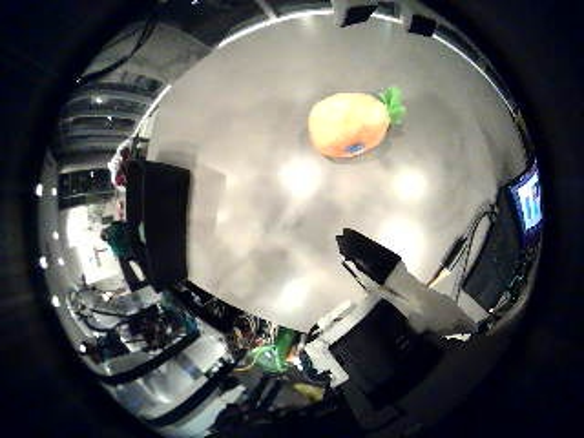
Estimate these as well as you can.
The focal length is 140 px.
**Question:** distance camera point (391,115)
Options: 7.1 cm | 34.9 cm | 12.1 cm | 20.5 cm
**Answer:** 12.1 cm

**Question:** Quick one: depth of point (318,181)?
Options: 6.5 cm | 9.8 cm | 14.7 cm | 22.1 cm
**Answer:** 22.1 cm

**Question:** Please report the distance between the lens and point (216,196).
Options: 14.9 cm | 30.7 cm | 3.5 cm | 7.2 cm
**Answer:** 30.7 cm

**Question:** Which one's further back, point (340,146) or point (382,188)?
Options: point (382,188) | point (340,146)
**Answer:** point (382,188)

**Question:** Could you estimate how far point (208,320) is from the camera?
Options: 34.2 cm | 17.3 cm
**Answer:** 34.2 cm

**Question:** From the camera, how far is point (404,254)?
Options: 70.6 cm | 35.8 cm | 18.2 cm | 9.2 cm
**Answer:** 18.2 cm

